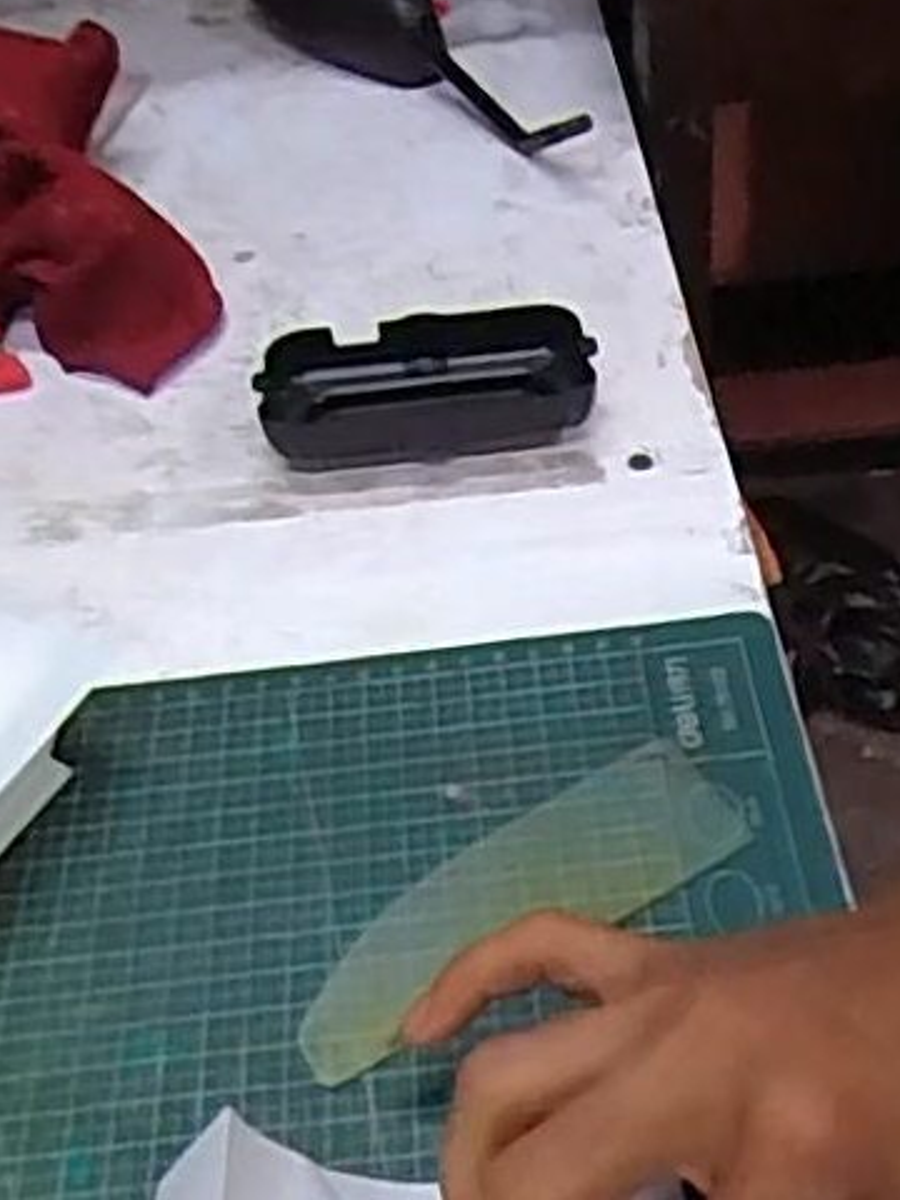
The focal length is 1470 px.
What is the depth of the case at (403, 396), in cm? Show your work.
Edge pixels: (258, 409), (594, 366)
True size ~ 11.7 cm
Size in the image = sqrt((594 - 258)**2 + (409 - 366)**2) = 339 px
Distance from the camera = focal length * true size / size in the image = 1470 * 11.7 / 339 = 50.7 cm
